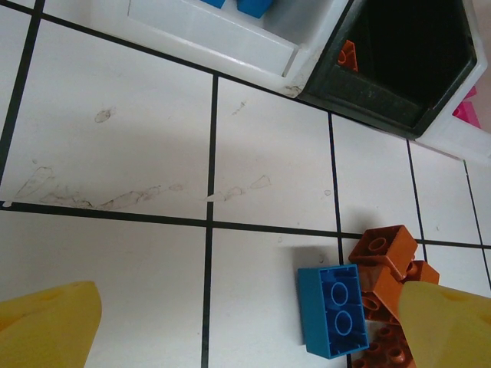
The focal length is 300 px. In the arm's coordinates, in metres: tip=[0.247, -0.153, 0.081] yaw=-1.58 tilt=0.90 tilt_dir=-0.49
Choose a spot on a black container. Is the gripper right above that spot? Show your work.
Black container: at (415, 46)
Where the gripper would land: (175, 290)
Error right in the picture ≈ 0.175 m
Error up in the picture ≈ 0.192 m
Picture right, in the arm's axes = (cos(yaw), sin(yaw)) = (cos(-1.58), sin(-1.58)) = (-0.009, -1.000)
Picture up, in the arm's axes = (-sin(yaw), cos(yaw)) = (1.000, -0.009)
Move = error right * picture right + error up * picture up = 0.175 * (-0.009, -1.000) + 0.192 * (1.000, -0.009) = (0.190, -0.177) m
New position = tip + move = (0.247, -0.153) + (0.190, -0.177) = (0.437, -0.330) m
Distance to move = sqrt(0.190^2 + (-0.177)^2) = 0.260 m
Lined up (within 0.02 m)? 0.260 >= 0.02, so no
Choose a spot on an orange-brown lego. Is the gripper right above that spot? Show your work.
Orange-brown lego: at (391, 247)
Where the gripper would land: (175, 290)
Error right in the picture ≈ 0.130 m
Error up in the picture ≈ 0.026 m
Picture right, in the arm's axes = (cos(yaw), sin(yaw)) = (cos(-1.58), sin(-1.58)) = (-0.009, -1.000)
Picture up, in the arm's axes = (-sin(yaw), cos(yaw)) = (1.000, -0.009)
Move = error right * picture right + error up * picture up = 0.130 * (-0.009, -1.000) + 0.026 * (1.000, -0.009) = (0.025, -0.130) m
New position = tip + move = (0.247, -0.153) + (0.025, -0.130) = (0.272, -0.283) m
Distance to move = sqrt(0.025^2 + (-0.130)^2) = 0.132 m
Lined up (within 0.02 m)? 0.132 >= 0.02, so no
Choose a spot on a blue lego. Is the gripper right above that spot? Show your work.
Blue lego: at (331, 307)
Where the gripper would land: (175, 290)
Error right in the picture ≈ 0.088 m
Error up in the picture ≈ -0.009 m
Picture right, in the arm's axes = (cos(yaw), sin(yaw)) = (cos(-1.58), sin(-1.58)) = (-0.009, -1.000)
Picture up, in the arm's axes = (-sin(yaw), cos(yaw)) = (1.000, -0.009)
Move = error right * picture right + error up * picture up = 0.088 * (-0.009, -1.000) + (-0.009) * (1.000, -0.009) = (-0.010, -0.088) m
New position = tip + move = (0.247, -0.153) + (-0.010, -0.088) = (0.237, -0.241) m
Distance to move = sqrt((-0.010)^2 + (-0.088)^2) = 0.089 m
Lined up (within 0.02 m)? 0.089 >= 0.02, so no
